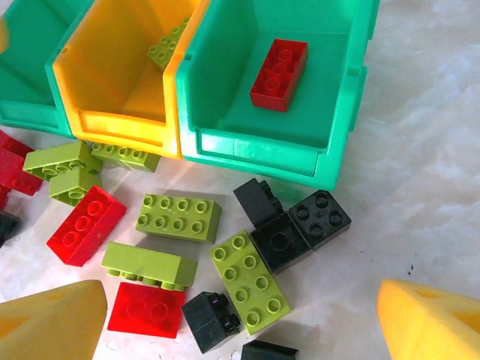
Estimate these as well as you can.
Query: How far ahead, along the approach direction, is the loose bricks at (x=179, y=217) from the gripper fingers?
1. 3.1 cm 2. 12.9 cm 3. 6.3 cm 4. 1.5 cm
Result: 2
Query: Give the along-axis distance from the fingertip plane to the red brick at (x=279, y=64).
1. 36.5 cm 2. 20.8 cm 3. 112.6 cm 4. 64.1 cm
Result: 2
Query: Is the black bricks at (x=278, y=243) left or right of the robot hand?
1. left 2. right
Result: 2
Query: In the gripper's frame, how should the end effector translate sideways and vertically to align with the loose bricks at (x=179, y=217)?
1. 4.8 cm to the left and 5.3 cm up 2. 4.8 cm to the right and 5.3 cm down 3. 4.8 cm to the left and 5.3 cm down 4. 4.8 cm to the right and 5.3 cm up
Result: 3
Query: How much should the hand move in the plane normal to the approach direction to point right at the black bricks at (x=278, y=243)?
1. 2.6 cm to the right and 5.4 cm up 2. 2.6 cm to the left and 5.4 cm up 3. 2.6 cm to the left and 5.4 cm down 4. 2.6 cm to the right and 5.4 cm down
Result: 4
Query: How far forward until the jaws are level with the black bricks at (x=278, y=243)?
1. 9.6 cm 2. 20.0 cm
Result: 1
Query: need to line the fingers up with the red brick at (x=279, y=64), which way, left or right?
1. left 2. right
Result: 2
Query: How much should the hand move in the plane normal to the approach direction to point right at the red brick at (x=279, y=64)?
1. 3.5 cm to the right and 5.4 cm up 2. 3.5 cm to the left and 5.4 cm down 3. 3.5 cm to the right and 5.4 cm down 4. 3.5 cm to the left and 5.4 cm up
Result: 1
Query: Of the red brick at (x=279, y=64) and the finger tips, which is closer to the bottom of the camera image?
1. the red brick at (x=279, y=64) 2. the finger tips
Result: 2
